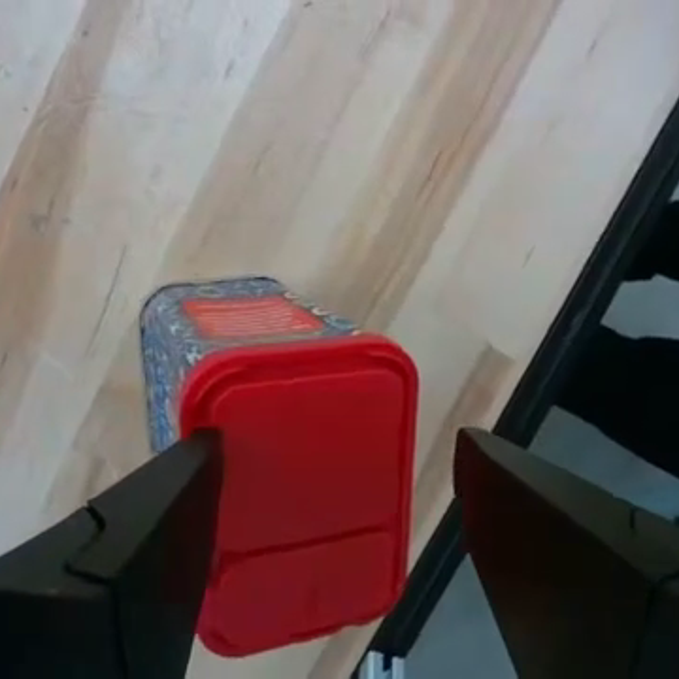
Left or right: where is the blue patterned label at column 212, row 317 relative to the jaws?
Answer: In this image, the blue patterned label at column 212, row 317 sits on the gripper's left.
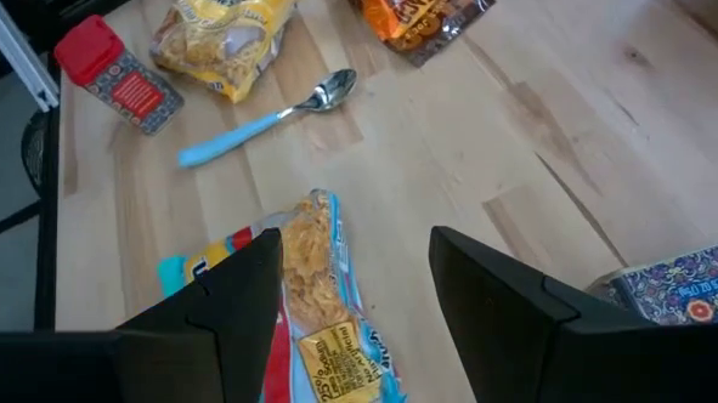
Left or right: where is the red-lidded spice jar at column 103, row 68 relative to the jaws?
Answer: In this image, the red-lidded spice jar at column 103, row 68 sits on the gripper's left.
